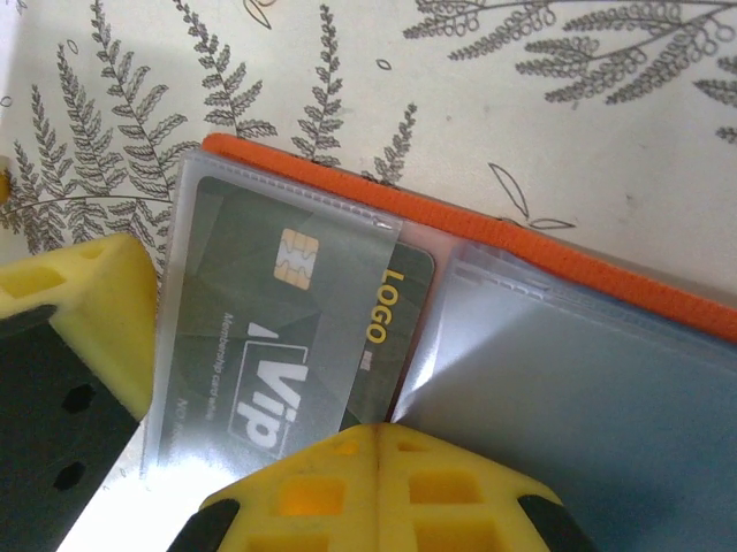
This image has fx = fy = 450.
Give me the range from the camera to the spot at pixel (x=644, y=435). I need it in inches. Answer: 3.0
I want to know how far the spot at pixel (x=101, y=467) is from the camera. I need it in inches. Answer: 3.7
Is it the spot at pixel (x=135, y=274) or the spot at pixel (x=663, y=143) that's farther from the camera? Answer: spot at pixel (x=135, y=274)
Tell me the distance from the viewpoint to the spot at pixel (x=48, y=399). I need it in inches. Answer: 3.1
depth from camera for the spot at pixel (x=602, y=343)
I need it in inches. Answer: 2.9
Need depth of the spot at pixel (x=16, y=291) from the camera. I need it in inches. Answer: 3.4
